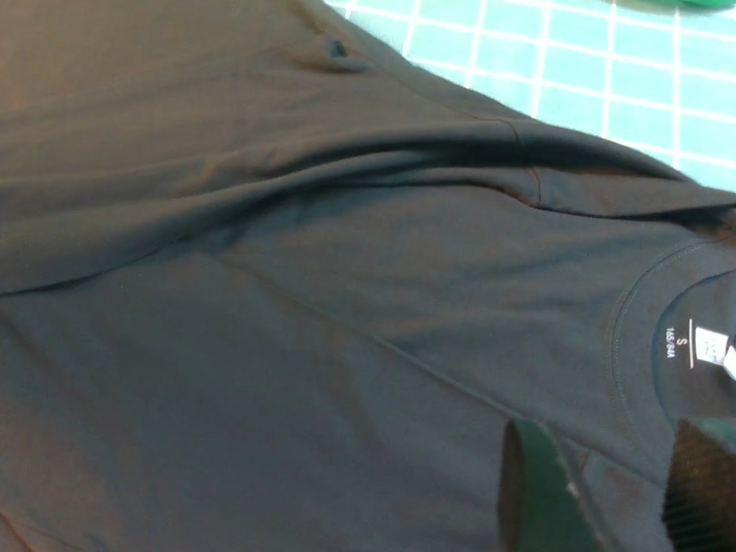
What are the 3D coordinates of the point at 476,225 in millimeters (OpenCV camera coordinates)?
(67, -31, 430)

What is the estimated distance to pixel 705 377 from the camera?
38.8cm

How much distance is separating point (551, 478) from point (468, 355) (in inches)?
11.68

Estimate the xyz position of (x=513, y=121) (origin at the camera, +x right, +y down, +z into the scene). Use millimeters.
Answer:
(95, -101, 457)

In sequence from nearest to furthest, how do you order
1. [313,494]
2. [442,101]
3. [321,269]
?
[313,494] < [321,269] < [442,101]

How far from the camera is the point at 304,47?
0.49 meters

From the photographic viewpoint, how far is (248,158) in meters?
0.45

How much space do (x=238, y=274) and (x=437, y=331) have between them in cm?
11.9

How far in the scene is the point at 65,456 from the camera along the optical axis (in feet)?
1.15

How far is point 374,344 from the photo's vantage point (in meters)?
0.39

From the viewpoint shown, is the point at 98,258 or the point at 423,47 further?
the point at 423,47

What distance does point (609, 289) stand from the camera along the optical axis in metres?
0.41

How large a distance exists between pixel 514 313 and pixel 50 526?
265 millimetres

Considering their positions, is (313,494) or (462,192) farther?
(462,192)

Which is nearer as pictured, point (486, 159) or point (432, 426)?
point (432, 426)

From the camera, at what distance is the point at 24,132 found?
44.4 centimetres

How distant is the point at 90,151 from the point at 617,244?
333mm

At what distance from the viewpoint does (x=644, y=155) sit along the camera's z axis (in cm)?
44.8

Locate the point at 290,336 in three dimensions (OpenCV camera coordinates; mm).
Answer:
(-43, 34, 386)

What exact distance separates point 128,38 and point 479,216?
27.4 centimetres

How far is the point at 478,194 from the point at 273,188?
0.422 feet

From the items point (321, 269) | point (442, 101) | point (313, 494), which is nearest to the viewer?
point (313, 494)

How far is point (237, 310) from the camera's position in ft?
1.29
